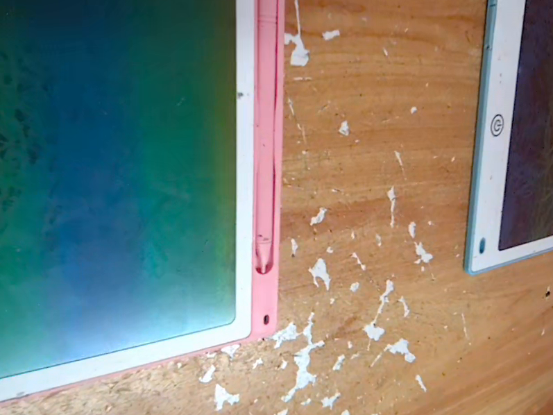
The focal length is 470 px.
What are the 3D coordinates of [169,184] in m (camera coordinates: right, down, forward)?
(-0.045, -0.009, 0.197)

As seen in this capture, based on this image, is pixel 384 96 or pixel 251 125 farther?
pixel 384 96

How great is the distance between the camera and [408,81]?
0.26m

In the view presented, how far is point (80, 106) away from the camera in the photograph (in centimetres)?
17.4

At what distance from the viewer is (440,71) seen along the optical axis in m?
0.28

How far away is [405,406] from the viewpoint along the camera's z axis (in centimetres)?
31.0

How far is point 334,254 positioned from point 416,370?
0.12 m

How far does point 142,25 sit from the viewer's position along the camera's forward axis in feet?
0.60

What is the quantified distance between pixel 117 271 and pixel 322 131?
4.58 inches

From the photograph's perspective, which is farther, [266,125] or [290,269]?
[290,269]

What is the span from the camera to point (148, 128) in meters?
0.19

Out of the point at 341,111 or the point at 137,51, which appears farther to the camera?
the point at 341,111

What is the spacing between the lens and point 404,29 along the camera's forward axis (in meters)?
0.26

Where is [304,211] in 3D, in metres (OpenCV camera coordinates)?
(0.014, 0.002, 0.239)

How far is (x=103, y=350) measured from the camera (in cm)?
19.1

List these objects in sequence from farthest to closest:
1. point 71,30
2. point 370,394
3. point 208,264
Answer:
point 370,394
point 208,264
point 71,30

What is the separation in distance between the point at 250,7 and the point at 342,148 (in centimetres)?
7.9

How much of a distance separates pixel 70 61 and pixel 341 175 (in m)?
0.14

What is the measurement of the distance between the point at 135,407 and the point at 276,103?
0.14 m

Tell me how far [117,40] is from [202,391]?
5.99 inches

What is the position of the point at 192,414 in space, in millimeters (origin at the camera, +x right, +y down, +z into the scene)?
(-41, 96, 223)

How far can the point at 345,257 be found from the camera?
25.9 centimetres

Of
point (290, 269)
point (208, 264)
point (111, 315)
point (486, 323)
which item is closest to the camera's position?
point (111, 315)
